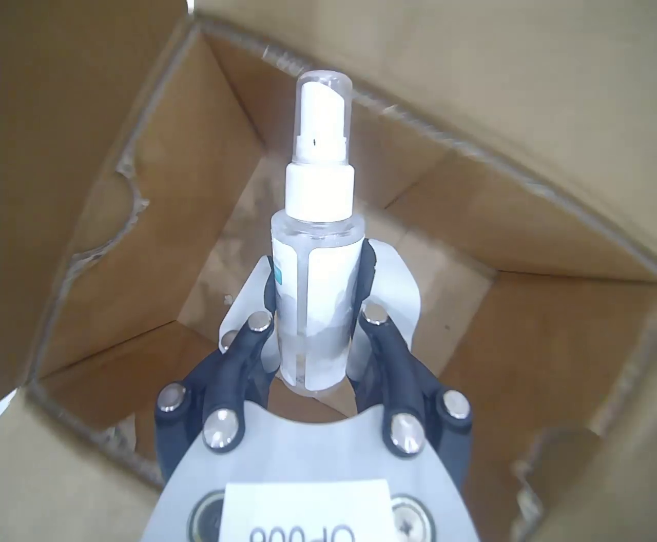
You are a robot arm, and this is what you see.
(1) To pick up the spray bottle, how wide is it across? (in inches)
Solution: 1.5in
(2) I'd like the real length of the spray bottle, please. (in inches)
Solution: 5.4in
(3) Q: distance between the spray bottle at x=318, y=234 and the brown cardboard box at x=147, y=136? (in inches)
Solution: 4.4in
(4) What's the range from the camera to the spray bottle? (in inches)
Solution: 3.7in
